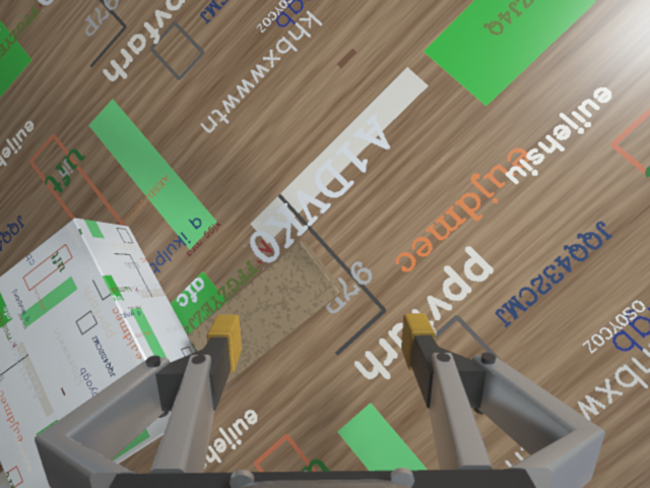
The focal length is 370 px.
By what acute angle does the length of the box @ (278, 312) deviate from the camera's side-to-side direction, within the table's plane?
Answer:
38°.
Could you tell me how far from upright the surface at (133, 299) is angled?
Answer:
0°.
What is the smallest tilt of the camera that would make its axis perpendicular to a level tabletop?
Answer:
13°.
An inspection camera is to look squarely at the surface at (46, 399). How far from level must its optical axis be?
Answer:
90°.
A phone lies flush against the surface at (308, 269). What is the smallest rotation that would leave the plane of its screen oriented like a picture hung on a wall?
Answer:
90°.
